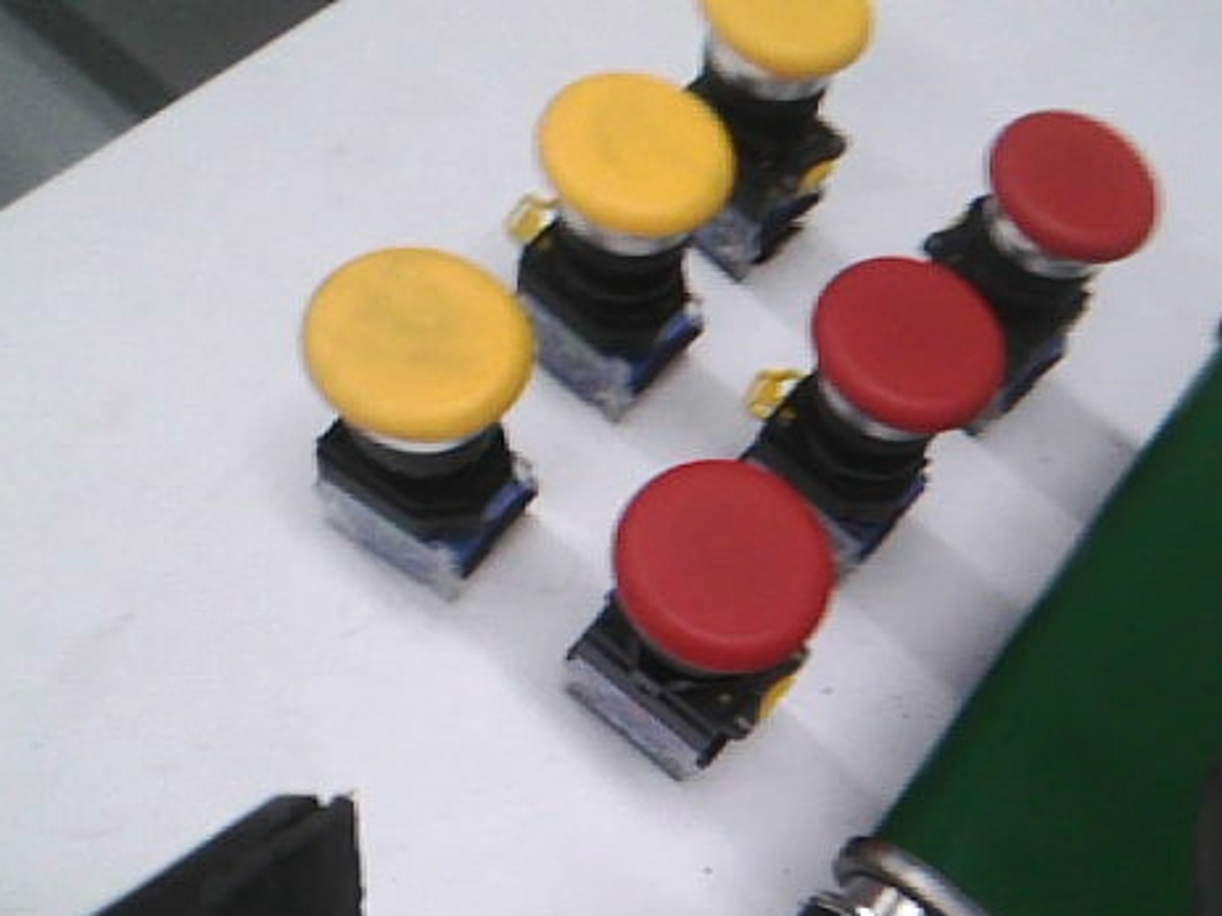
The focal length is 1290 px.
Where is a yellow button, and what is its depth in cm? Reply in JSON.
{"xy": [415, 341], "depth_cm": 22.2}
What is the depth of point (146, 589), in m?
0.27
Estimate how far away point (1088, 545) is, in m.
0.25
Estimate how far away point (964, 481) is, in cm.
32.6
